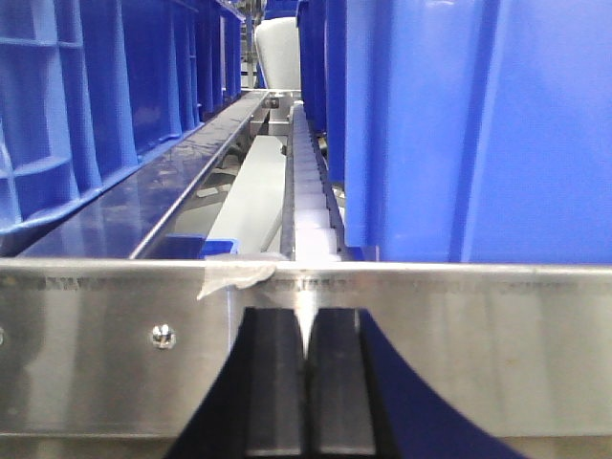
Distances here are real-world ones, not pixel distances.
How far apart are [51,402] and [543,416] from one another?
191 mm

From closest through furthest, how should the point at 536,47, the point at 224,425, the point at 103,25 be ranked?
the point at 224,425 < the point at 536,47 < the point at 103,25

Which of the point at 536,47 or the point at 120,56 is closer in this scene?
the point at 536,47

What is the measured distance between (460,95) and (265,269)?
0.103m

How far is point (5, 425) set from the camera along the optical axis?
164mm

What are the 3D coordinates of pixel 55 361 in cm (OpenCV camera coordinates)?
(-9.5, 5.6, 18.0)

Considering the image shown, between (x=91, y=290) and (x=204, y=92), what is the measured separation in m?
0.507

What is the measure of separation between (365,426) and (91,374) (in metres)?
0.143

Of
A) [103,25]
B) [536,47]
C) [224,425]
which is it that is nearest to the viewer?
[224,425]

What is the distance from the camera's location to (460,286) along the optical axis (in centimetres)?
18.7

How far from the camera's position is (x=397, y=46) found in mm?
181

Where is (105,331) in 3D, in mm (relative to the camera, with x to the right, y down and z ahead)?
(-77, 45, 182)

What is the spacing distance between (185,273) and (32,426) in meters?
0.083

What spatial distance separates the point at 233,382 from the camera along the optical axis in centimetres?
8.3

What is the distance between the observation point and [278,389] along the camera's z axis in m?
0.080

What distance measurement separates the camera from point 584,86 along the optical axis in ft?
0.597

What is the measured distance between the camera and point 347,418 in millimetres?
76

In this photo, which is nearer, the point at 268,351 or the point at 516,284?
the point at 268,351

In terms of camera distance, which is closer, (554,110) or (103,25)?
(554,110)

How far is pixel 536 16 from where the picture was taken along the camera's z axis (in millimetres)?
173

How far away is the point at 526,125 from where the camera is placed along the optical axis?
0.187 meters

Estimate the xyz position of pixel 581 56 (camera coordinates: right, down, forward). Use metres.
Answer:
(0.103, -0.058, 0.178)

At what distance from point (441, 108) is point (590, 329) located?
0.344 feet
